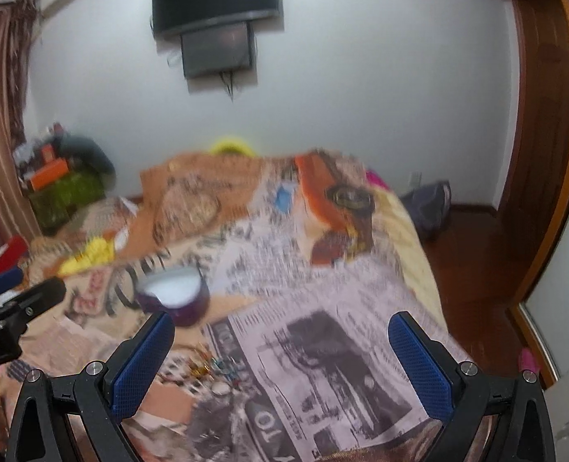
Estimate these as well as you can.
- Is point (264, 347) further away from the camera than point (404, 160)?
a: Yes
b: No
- b
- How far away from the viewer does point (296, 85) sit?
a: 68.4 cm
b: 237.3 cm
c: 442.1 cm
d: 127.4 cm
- d
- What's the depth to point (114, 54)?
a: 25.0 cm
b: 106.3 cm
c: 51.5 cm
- b
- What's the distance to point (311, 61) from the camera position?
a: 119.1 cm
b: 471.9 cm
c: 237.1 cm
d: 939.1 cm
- a
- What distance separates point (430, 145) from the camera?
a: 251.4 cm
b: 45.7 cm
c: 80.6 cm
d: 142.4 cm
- d
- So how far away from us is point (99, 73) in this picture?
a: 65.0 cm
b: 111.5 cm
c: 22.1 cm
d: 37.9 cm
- b
